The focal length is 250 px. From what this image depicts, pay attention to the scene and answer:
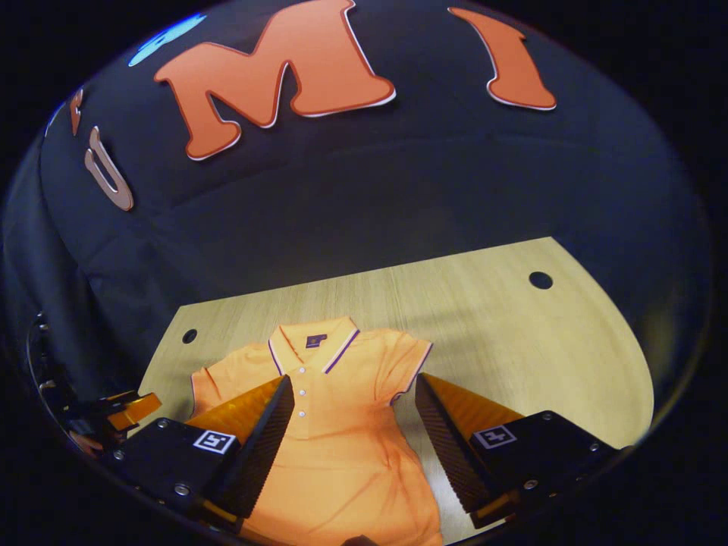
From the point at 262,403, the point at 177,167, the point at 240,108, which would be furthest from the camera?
the point at 177,167

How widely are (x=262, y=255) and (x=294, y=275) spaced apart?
9.3cm

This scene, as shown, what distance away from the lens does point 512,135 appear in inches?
11.87

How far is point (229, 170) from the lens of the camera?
13.38 inches

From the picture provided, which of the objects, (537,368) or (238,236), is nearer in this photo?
(537,368)

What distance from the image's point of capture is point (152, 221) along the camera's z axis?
39.6cm

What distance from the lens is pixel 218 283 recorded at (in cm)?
55.9

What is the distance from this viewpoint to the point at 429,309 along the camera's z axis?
17.31 inches

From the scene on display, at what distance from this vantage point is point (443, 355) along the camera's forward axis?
0.349 meters

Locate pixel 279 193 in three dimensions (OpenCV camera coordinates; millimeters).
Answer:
(-146, -159, 390)

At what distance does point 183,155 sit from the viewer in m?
0.296

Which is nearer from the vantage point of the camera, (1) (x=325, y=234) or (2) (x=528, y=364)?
(2) (x=528, y=364)

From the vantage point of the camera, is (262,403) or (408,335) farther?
(408,335)

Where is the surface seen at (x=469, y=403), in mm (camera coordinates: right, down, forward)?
(56, 75, 100)

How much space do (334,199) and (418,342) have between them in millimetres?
311

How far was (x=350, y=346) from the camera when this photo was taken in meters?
0.399

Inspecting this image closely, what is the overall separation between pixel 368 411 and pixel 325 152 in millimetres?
442

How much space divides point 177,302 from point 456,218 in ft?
2.666

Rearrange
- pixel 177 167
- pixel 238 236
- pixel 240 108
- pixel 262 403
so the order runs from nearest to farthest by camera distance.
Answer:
pixel 262 403
pixel 240 108
pixel 177 167
pixel 238 236

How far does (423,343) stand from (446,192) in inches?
11.75

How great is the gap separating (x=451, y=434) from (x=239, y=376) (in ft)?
1.386

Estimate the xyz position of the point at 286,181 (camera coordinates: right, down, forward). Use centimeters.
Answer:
(-12.9, -17.7, 37.3)

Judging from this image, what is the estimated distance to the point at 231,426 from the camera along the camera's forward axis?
0.250 feet
